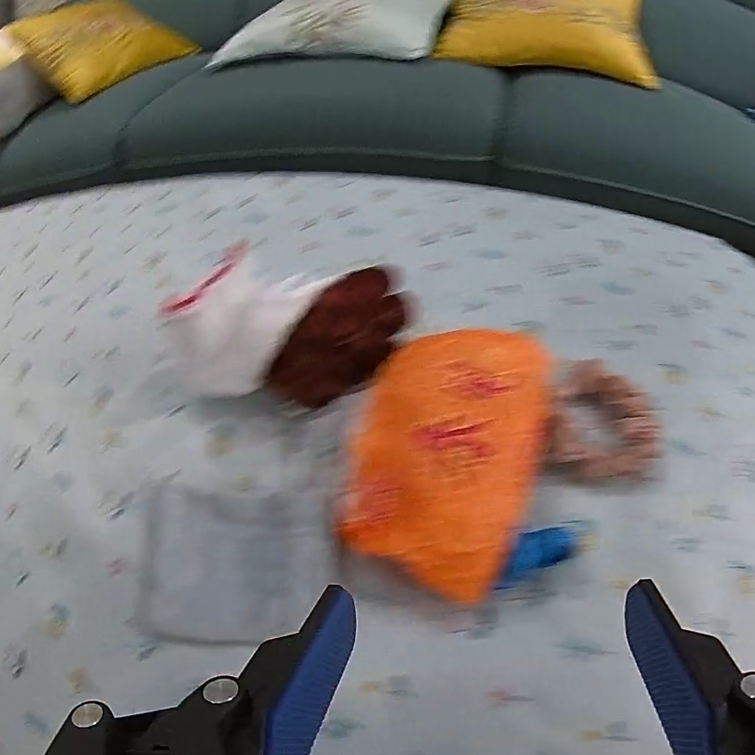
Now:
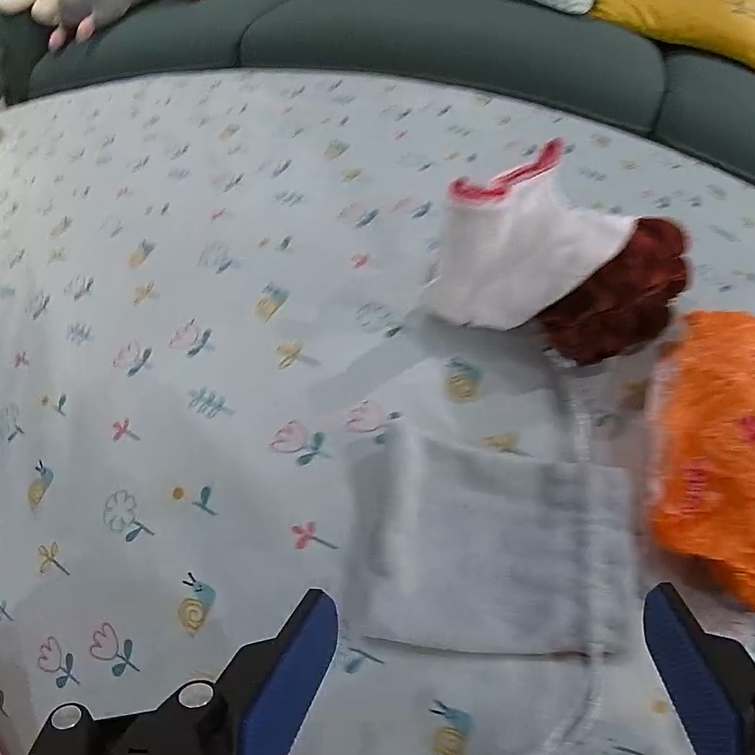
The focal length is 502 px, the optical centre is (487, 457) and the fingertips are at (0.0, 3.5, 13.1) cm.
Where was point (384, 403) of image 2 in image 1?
[170, 465]
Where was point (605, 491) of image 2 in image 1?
[309, 510]
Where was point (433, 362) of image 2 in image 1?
[203, 429]
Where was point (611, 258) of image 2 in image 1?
[299, 321]
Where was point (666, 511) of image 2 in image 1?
[349, 519]
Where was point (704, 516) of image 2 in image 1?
[387, 519]
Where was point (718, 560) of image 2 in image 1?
[400, 555]
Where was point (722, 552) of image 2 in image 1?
[402, 548]
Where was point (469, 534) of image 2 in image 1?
[213, 555]
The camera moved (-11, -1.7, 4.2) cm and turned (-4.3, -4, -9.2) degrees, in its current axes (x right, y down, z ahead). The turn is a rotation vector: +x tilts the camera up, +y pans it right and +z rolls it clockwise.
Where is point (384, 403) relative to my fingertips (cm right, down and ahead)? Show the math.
Match in image 1: (170, 465)
Lens distortion: too large to triangulate
Estimated depth ≈ 19.5 cm
Right of the camera = (x - centre x) * depth / focal length = (384 - 487) * 19.5 / 502 = -4.0 cm
Down from the camera = (y - centre y) * depth / focal length = (403 - 457) * 19.5 / 502 = -2.1 cm
Offset = (right, down, depth) - fingertips = (-4.0, -2.1, 19.5) - (0.0, 3.5, 13.1) = (-4.0, -5.6, 6.4) cm
Between the fingers? no
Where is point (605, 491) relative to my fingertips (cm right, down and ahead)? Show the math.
Match in image 1: (309, 510)
Lens distortion: small
With the camera's turn undone = (309, 510) rotated by (4.3, 4, 9.2) degrees = (345, 446)
Disparity in x = 345 - 605 = -260 px
Pixels from centre = 345 - 487 = -142 px
Depth = (focal length * move right - pixels from centre * move ahead) / disparity = (502 * (-11) - (-142) * 4.2) / (-260) = (-5522 - (-596.4)) / (-260) = -4925.6 / (-260) = 18.9 cm
Right of the camera ≈ 4.6 cm
Down from the camera ≈ 1.3 cm
Offset = (right, down, depth) - fingertips = (4.6, 1.3, 18.9) - (0.0, 3.5, 13.1) = (4.6, -2.2, 5.8) cm
Between the fingers? no
